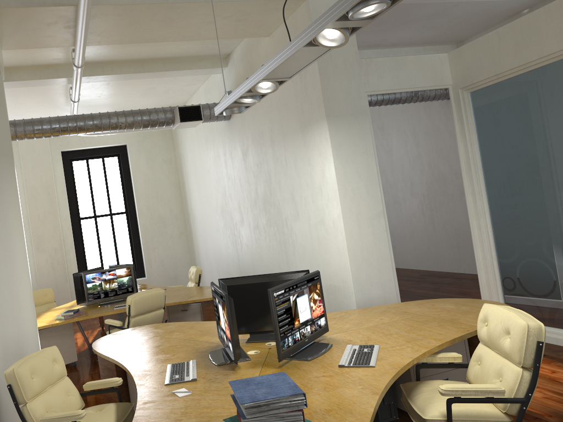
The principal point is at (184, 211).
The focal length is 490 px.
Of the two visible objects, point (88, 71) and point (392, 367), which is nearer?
point (392, 367)

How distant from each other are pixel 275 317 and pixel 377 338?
962mm

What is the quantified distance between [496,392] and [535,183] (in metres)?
3.42

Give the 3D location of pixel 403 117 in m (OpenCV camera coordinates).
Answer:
(4.91, -2.10, 10.92)

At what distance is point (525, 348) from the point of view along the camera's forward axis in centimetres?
273

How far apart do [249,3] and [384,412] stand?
4.29 metres

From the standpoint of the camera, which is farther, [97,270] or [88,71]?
[97,270]

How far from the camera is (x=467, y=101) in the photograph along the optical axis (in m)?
5.82

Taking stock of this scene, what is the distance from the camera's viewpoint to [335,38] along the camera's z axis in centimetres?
314

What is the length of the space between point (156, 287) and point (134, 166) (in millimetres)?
3927

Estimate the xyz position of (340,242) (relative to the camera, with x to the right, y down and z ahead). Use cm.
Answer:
(178, 35, 556)

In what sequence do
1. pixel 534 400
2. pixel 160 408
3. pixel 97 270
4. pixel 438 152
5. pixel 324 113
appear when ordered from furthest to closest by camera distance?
pixel 438 152 > pixel 97 270 > pixel 324 113 > pixel 534 400 > pixel 160 408

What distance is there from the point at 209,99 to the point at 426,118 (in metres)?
4.75

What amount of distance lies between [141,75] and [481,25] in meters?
5.90

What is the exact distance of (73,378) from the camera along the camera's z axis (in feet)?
21.3

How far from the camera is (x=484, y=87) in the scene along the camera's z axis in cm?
560

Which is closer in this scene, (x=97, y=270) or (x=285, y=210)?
(x=285, y=210)

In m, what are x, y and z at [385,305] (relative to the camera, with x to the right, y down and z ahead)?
(1.98, 0.93, 4.79)

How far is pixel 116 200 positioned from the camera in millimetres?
19869

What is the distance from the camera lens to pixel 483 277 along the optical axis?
589 centimetres

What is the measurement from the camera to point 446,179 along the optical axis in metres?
9.98

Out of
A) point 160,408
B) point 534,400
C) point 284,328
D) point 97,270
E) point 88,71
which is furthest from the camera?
point 97,270

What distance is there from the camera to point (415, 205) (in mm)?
10934
